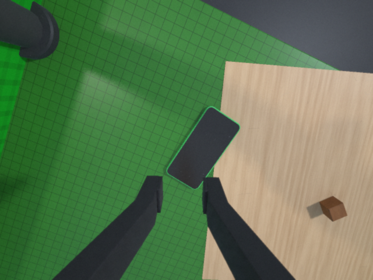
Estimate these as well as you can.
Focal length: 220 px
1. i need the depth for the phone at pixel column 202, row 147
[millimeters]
413 mm
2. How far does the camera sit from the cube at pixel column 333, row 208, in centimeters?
42.4 cm
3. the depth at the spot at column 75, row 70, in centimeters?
38.5 cm
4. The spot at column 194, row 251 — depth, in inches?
18.6 in
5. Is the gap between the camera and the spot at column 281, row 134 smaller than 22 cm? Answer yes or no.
no
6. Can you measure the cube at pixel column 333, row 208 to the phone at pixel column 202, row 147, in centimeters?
28.1 cm
